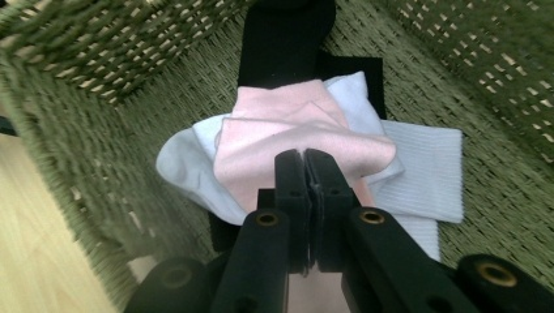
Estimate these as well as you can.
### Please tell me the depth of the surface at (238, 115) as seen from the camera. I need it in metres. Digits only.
0.203

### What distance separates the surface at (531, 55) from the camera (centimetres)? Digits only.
17.3

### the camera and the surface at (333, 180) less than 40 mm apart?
No

